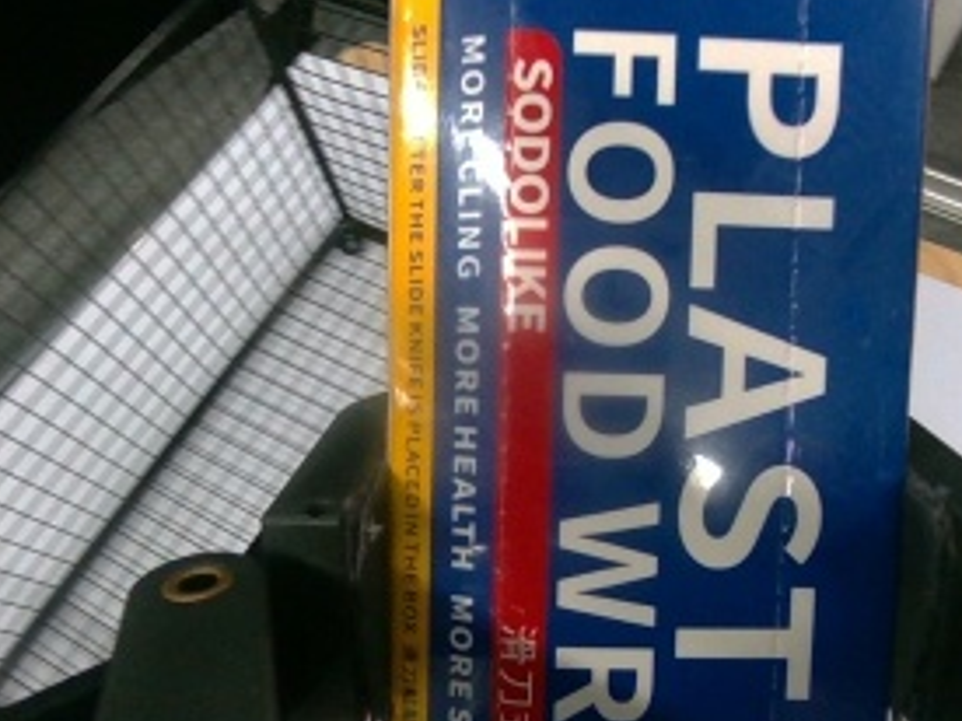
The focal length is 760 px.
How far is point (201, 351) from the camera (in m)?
0.41
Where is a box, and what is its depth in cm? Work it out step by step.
Position in the image: (655, 166)
Opposite edges: (392, 411), (903, 414)
Apparent size = √((903 - 392)² + (414 - 411)²) = 511 px
Actual size ≈ 4.6 cm
Depth = focal length × actual size / apparent size = 760 × 4.6 / 511 = 6.8 cm
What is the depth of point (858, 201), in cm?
6.7
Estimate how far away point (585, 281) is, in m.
0.07
